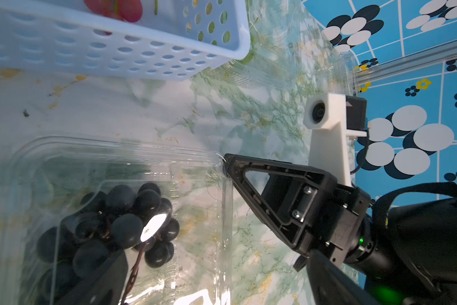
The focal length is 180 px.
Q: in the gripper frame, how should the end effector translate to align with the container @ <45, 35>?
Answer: Left: 8.0 cm / up: 9.6 cm.
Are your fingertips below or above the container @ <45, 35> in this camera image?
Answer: Below.
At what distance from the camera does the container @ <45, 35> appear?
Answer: 8.8 cm.
